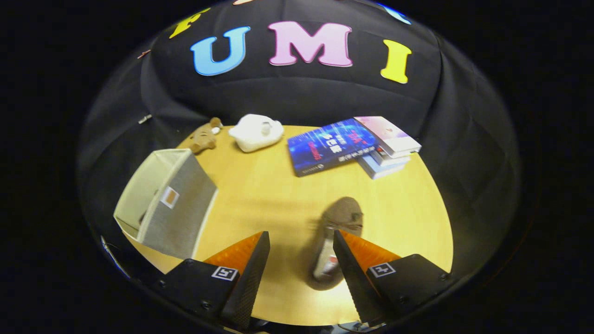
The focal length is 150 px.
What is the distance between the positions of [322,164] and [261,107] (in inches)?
19.23

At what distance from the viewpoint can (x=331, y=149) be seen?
0.43 meters

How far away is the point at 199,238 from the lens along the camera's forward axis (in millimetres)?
296

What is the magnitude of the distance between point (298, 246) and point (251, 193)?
20.7 centimetres

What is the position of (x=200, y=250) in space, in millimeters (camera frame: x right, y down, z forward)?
(-254, 223, 272)

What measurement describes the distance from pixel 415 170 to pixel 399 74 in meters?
0.54

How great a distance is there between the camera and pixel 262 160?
1.649 feet

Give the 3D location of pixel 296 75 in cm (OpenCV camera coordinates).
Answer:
(-2.1, -48.4, 53.4)

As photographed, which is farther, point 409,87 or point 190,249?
point 409,87

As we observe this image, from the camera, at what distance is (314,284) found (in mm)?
211

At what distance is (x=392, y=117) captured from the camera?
25.75 inches

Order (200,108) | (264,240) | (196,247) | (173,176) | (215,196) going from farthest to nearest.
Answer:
(200,108)
(215,196)
(196,247)
(173,176)
(264,240)

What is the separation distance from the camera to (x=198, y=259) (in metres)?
0.25

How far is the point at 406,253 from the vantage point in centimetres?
24.5

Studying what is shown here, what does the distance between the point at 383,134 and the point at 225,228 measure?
573 millimetres

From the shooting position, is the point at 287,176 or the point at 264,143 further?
the point at 264,143

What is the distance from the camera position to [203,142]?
0.53 metres

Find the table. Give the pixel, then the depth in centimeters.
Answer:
[260, 194], 39.8 centimeters
